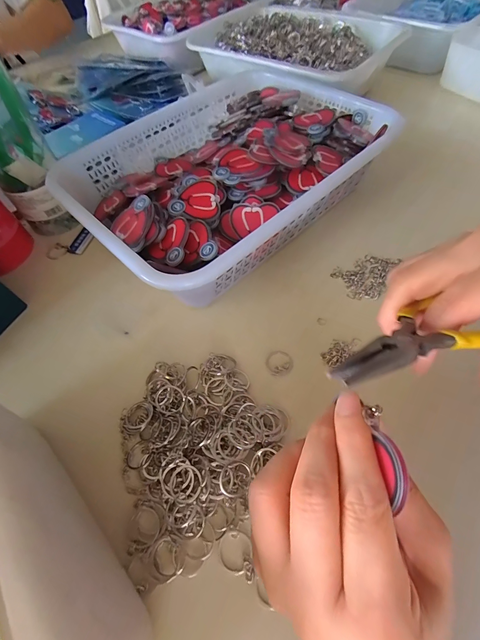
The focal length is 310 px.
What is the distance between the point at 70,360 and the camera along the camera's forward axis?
30.6 centimetres

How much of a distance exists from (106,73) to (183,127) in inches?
10.36

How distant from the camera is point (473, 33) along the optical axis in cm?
49.3

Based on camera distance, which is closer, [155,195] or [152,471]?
[152,471]

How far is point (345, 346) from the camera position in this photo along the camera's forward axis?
291 millimetres

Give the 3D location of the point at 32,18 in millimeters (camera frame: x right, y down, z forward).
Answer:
(-475, -692, 709)

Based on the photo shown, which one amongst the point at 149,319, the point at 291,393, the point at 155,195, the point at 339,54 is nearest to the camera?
the point at 291,393

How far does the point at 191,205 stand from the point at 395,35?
0.527 meters

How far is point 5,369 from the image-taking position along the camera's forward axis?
11.92 inches

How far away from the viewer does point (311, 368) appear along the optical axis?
28.6 cm

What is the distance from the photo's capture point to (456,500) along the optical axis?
9.20 inches

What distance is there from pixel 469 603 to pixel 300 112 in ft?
1.620

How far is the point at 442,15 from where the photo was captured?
58.0 centimetres

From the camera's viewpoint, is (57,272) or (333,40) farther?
(333,40)

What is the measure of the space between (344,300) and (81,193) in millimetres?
333

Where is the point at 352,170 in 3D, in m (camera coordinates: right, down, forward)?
(0.114, -0.151, 0.312)

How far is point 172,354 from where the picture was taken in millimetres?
304

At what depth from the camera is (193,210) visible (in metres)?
0.319

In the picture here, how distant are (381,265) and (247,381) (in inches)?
7.76

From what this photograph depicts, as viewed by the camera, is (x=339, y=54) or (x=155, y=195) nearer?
(x=155, y=195)

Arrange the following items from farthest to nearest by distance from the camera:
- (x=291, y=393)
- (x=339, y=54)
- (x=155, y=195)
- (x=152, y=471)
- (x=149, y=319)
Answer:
(x=339, y=54) → (x=155, y=195) → (x=149, y=319) → (x=291, y=393) → (x=152, y=471)

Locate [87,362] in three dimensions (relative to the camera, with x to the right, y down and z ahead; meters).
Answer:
(-0.150, 0.041, 0.305)

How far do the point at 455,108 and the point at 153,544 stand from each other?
726mm
